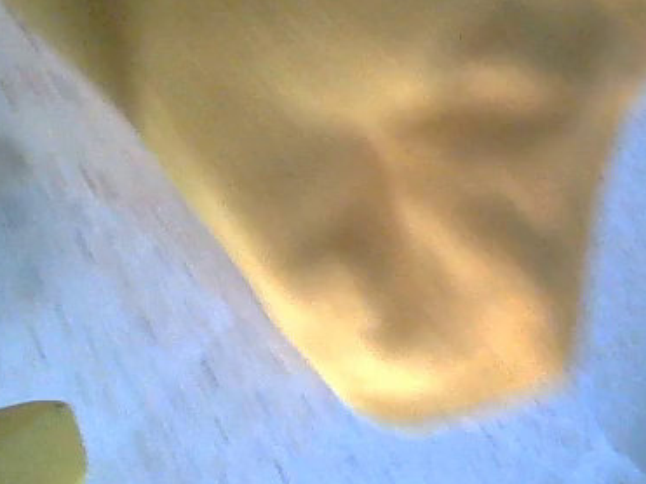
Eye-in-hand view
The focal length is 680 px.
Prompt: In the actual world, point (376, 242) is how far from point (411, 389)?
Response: Roughly 3.9 centimeters.

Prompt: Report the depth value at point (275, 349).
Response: Roughly 16.3 centimeters.

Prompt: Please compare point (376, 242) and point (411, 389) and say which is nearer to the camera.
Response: Point (376, 242).

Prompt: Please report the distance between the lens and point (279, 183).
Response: Roughly 10.2 centimeters.

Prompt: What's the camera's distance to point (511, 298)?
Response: Roughly 13.5 centimeters.

